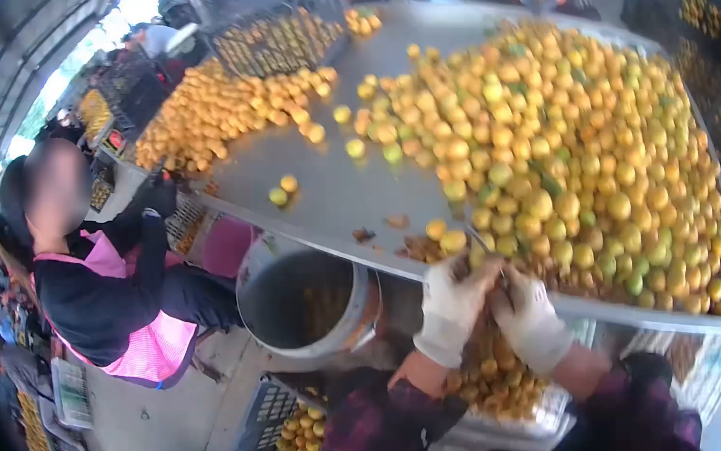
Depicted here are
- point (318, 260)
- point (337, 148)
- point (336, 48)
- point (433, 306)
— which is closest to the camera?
point (433, 306)

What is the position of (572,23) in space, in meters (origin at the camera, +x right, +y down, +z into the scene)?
(0.769, -0.746, 0.669)

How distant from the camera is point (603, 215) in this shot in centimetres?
39.7

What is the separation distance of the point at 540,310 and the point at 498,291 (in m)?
0.054

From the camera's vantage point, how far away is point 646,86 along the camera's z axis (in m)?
0.366

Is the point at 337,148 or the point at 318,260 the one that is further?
the point at 318,260

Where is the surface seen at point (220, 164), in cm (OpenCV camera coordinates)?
(-46.5, -18.8, 86.5)

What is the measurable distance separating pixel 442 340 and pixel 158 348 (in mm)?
725

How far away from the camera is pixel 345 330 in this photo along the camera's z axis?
1.826ft

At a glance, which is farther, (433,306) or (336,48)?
(336,48)

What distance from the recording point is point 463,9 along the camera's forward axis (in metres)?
0.921

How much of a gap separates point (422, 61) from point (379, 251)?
0.595 metres

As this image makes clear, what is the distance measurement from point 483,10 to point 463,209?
93.0 centimetres

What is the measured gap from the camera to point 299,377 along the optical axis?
667mm

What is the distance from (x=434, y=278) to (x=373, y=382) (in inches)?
5.99

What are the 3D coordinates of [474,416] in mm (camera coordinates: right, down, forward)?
(235, 435, 513)

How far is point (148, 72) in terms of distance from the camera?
1.893 metres

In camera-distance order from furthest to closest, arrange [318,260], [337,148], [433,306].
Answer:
[318,260] > [337,148] > [433,306]

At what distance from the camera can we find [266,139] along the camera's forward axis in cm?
85.7

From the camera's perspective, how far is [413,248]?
516 millimetres

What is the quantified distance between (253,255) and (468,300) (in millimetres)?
560

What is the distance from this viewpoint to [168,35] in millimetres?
2078
